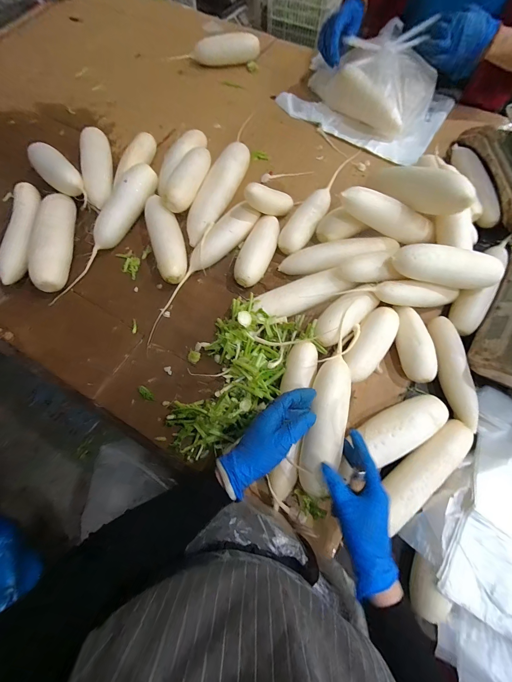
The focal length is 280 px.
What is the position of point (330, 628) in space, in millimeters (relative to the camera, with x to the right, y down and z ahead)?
(66, 252, 246)

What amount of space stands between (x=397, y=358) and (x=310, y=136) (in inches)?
24.86

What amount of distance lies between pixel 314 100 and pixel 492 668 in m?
1.216

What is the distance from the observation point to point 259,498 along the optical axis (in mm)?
464

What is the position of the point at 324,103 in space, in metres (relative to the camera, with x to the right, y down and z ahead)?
(0.190, -0.656, 0.773)

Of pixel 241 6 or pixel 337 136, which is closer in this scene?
pixel 337 136

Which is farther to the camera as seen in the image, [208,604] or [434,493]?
[434,493]

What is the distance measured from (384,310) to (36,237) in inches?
28.22

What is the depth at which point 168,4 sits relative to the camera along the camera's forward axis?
0.952m

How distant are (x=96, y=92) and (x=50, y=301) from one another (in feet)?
2.144

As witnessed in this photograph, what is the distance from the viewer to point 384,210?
1.785 feet

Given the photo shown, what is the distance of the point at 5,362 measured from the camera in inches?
59.11

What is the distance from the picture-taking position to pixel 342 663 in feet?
0.717

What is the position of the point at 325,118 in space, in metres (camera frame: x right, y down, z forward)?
(0.189, -0.605, 0.761)

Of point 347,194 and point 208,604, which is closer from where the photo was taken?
point 208,604

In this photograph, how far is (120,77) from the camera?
809 millimetres

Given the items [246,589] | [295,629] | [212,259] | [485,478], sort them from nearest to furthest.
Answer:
[295,629]
[246,589]
[485,478]
[212,259]

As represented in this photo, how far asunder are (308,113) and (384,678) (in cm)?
105.6

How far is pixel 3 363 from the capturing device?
1.510 meters

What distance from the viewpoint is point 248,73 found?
839 mm

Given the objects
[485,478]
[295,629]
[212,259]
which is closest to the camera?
[295,629]

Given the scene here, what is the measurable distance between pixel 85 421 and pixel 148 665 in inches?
58.02

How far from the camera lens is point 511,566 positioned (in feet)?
1.290
